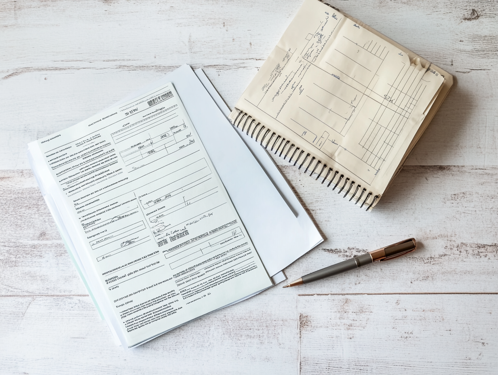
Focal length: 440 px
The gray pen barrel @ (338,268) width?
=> 11 mm
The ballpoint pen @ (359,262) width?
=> 11 mm
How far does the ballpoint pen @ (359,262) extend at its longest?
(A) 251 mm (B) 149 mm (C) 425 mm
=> (B)
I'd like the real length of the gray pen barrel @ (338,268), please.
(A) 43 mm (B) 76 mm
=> (B)
